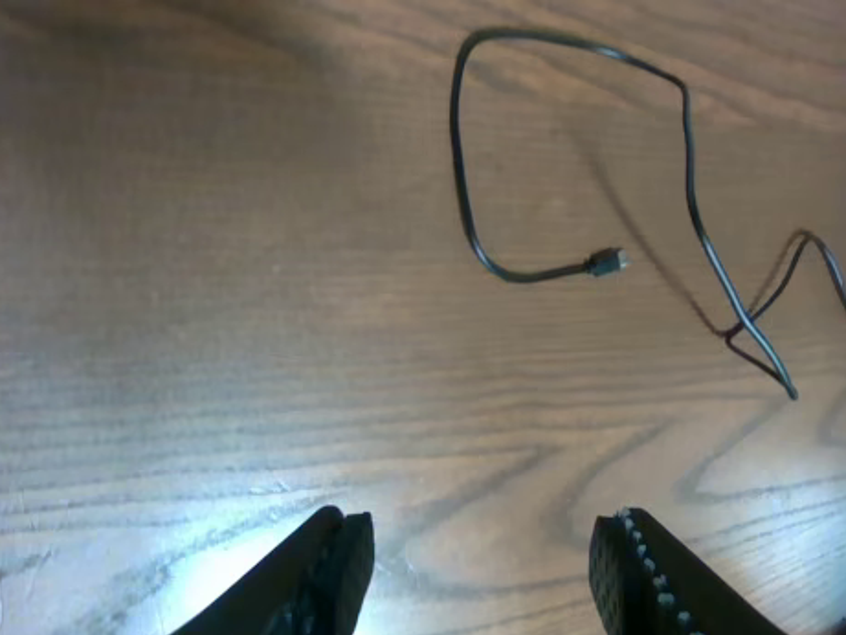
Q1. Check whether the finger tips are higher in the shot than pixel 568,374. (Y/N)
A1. N

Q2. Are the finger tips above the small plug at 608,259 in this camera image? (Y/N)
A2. N

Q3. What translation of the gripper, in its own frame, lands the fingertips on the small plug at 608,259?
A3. right by 68 millimeters; down by 35 millimeters; forward by 236 millimeters

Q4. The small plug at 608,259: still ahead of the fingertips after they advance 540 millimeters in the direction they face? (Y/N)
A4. N

